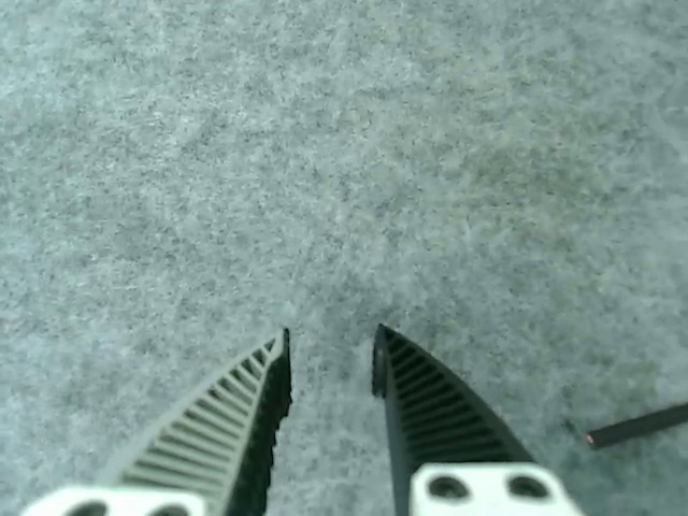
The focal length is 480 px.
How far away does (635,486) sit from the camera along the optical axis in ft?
0.513

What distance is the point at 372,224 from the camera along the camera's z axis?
169mm

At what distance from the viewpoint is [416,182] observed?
0.172 meters

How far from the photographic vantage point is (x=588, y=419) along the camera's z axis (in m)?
0.160

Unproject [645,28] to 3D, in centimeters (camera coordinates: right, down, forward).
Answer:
(11.5, -8.7, 18.4)

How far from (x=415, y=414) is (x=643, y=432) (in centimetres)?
10.6

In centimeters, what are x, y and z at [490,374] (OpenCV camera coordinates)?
(5.0, 3.9, 16.2)

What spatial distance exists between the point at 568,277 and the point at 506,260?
0.021 m

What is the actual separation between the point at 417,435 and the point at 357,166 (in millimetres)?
107

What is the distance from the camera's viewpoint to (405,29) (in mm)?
182

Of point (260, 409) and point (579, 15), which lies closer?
point (260, 409)

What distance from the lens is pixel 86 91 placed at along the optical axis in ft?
0.579

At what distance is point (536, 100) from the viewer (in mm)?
178

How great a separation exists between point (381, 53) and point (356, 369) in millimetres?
115

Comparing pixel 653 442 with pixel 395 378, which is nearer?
pixel 395 378

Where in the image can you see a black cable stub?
(640,428)

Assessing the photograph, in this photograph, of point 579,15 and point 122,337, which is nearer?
point 122,337

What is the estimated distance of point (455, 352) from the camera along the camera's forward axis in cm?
16.3
